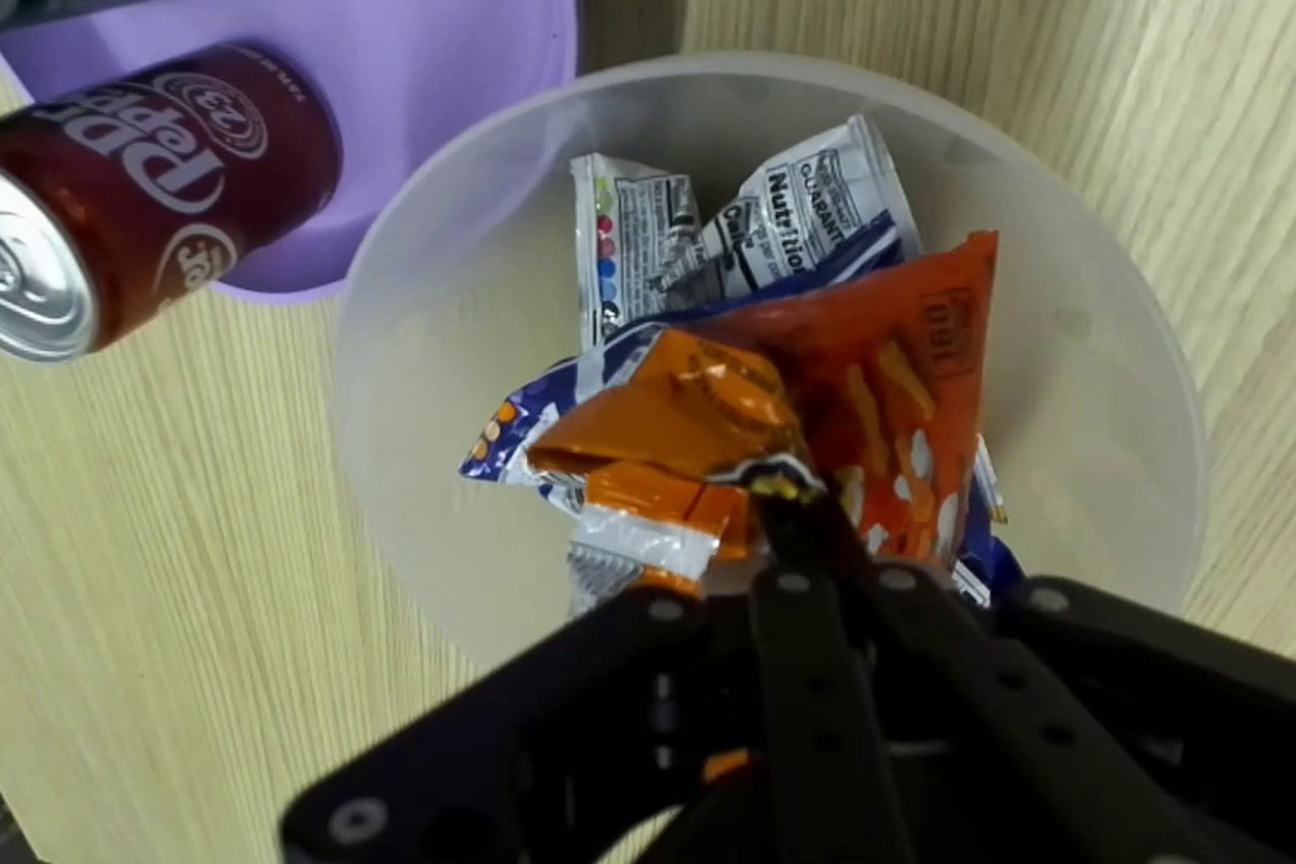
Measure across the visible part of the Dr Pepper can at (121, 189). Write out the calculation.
Actual size ≈ 5.5 cm
Edge pixels: (88, 89), (161, 306)
Size in pixels = √((161 - 88)² + (306 - 89)²) = 229 px
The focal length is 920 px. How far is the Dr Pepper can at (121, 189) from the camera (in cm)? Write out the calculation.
Depth = focal length × actual size / size in pixels = 920 × 5.5 / 229 = 22.1 cm
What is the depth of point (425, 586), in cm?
26.3
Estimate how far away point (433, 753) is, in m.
0.093
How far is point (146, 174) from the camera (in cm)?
22.1
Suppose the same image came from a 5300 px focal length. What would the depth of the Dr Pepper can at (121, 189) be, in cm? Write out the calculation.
Depth = focal length × actual size / size in pixels = 5300 × 5.5 / 229 = 127.3 cm
